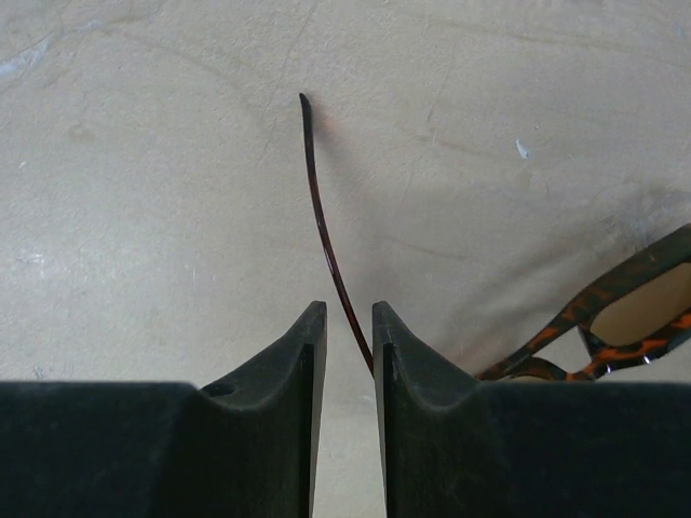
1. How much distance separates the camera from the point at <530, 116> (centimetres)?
17.4 centimetres
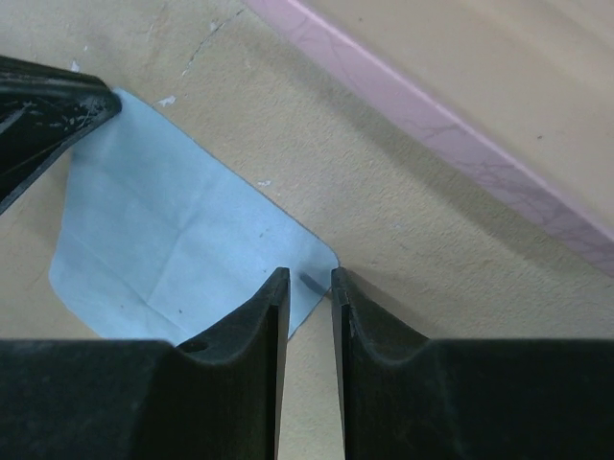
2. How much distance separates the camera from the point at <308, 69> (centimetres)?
13.4 centimetres
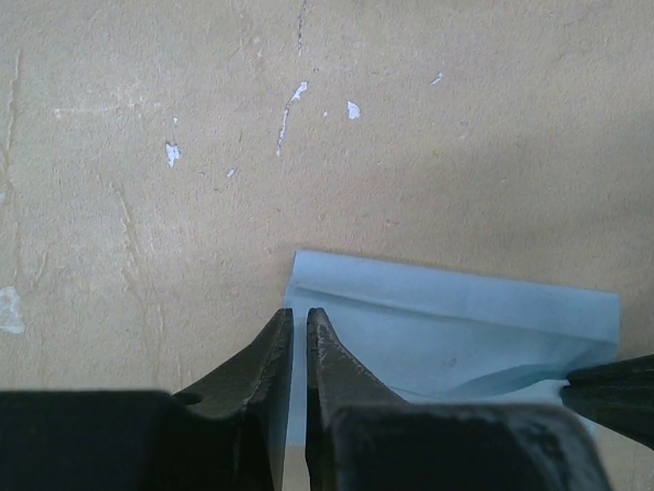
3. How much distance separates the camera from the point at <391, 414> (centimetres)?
3.4 centimetres
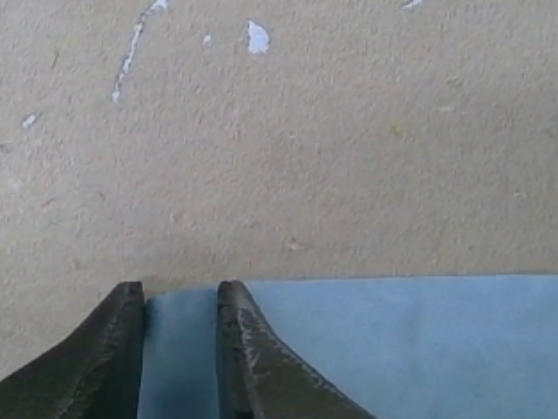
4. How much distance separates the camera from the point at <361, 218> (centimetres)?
15.7 centimetres
